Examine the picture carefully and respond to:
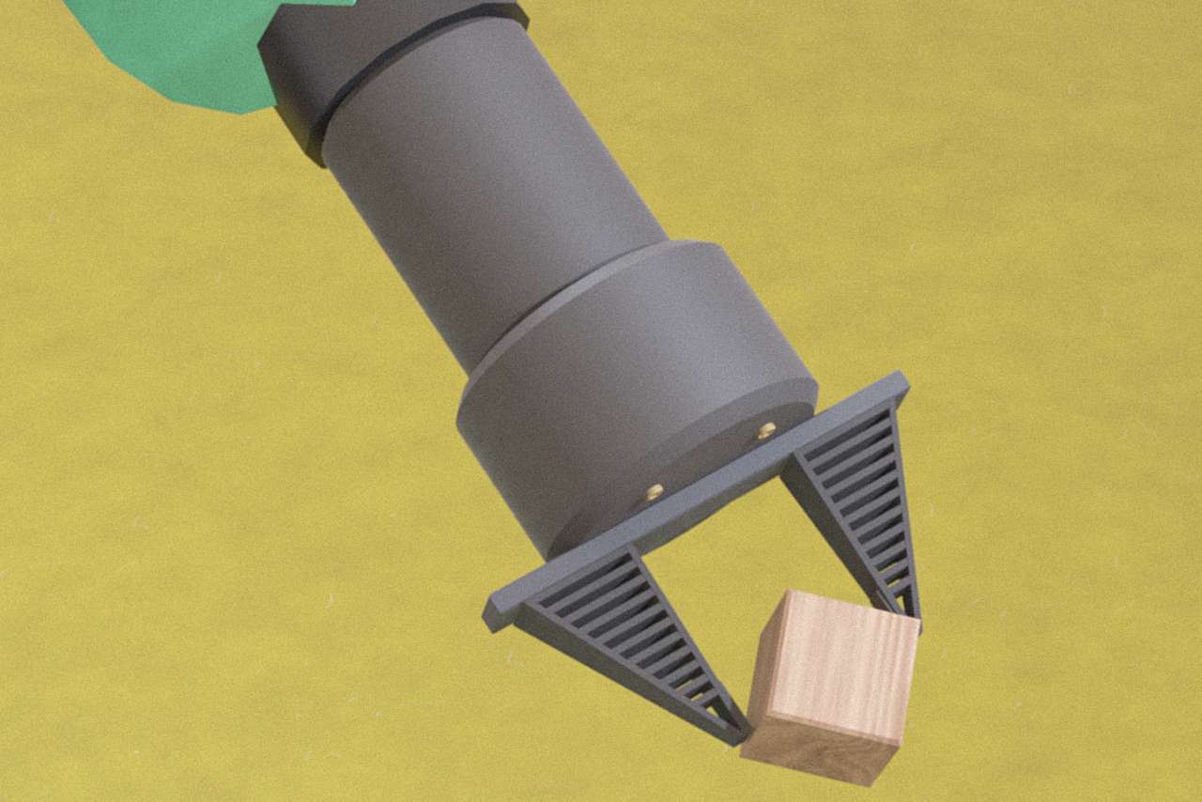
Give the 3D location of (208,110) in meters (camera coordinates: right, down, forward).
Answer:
(-0.394, -0.291, 3.673)

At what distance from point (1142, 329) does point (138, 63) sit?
247.0cm

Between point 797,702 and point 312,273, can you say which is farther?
point 312,273

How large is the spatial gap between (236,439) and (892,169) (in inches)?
30.26

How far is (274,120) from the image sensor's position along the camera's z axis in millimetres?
3657

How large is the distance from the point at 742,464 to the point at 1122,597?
6.994ft

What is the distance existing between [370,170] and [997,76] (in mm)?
2875

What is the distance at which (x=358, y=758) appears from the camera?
9.257ft

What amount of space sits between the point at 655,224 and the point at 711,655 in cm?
202.7

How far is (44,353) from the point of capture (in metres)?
3.296

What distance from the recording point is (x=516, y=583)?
88.9cm

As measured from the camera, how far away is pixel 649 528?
0.901 metres

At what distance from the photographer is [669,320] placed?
88.8 cm

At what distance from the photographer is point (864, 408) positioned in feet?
3.034

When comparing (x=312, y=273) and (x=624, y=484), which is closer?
(x=624, y=484)

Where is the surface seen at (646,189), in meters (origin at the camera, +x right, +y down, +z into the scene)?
(0.044, -0.205, 3.550)

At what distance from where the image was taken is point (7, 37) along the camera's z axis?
12.467 ft

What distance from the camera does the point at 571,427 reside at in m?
0.884

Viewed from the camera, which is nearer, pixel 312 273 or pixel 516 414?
pixel 516 414

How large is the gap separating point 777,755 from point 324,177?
8.862 ft

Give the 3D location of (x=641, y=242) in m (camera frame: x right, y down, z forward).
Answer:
(0.010, -0.039, 0.910)
